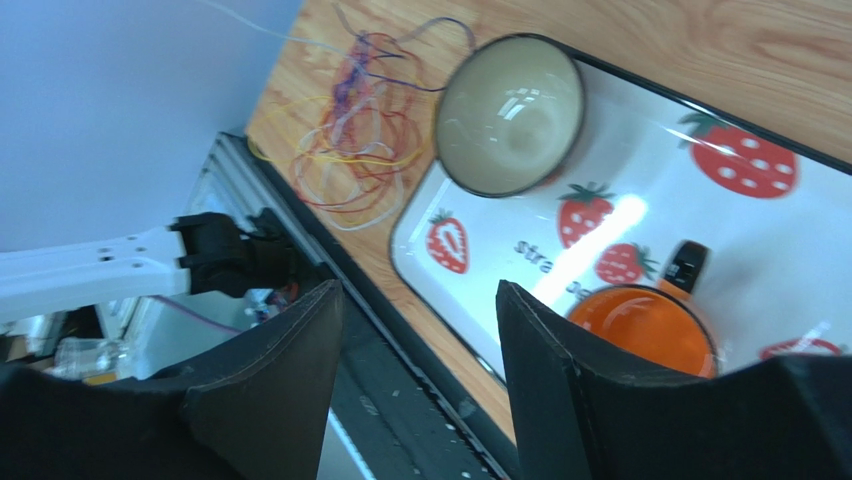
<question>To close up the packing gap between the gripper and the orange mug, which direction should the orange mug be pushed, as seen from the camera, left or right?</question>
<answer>left</answer>
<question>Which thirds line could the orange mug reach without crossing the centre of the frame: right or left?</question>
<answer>right</answer>
